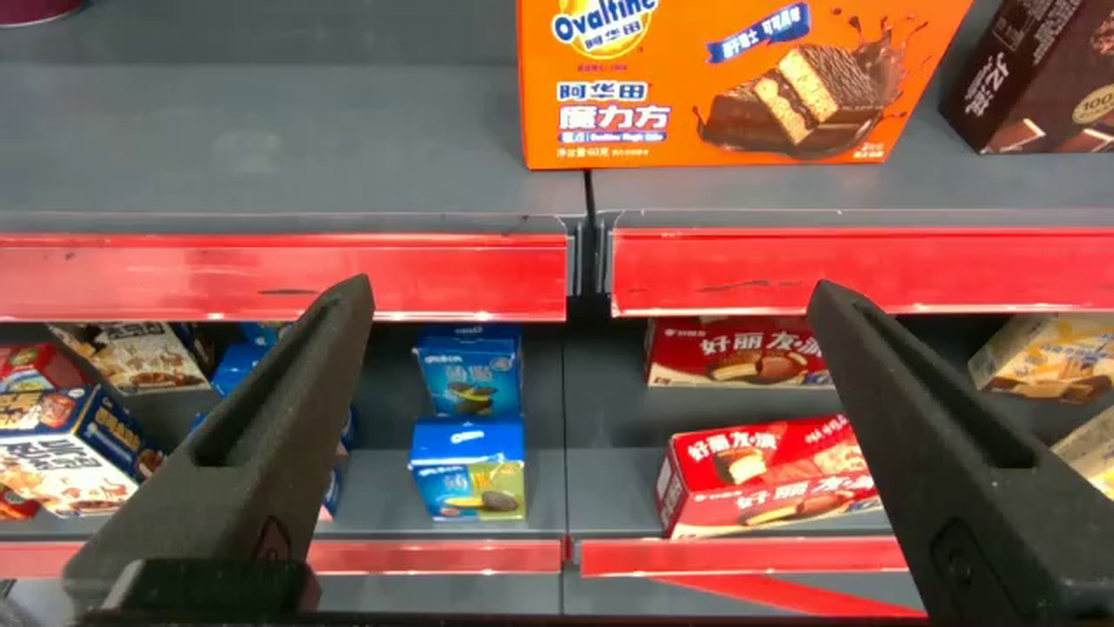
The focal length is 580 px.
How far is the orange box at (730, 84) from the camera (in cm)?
24.2
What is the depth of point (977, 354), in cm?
63.8
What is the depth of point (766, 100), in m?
0.243
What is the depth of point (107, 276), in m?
0.260
